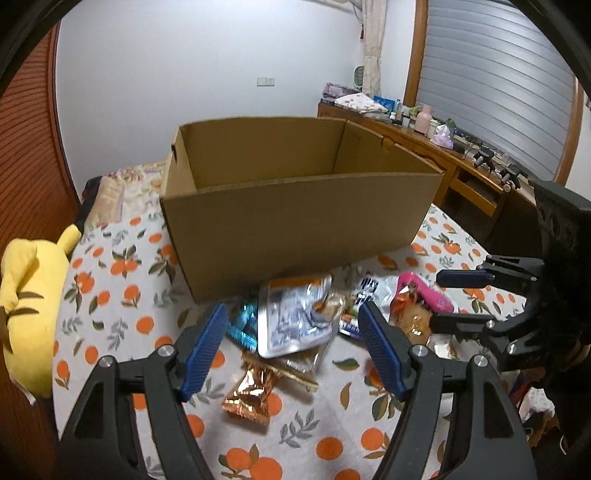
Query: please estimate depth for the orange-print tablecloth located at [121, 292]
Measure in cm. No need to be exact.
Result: I'd say 20 cm.
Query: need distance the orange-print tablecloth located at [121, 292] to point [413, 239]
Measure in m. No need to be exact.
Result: That's roughly 0.39 m.
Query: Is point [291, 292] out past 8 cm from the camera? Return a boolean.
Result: True
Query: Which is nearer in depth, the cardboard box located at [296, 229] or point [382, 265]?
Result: Going with the cardboard box located at [296, 229].
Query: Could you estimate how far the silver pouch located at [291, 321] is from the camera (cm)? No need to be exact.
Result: Close to 17 cm.
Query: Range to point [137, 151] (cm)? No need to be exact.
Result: Somewhere near 150 cm.
